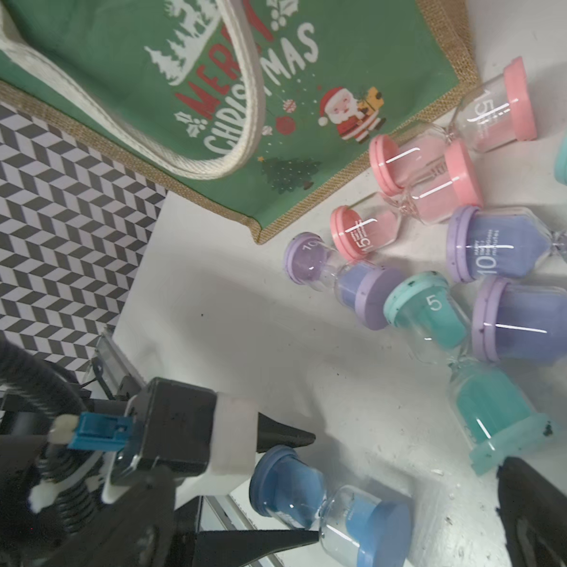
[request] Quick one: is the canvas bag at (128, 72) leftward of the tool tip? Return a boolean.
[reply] True
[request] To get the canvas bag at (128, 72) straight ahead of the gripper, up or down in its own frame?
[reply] Up.
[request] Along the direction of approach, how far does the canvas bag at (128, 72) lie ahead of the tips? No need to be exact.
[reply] About 17 cm.
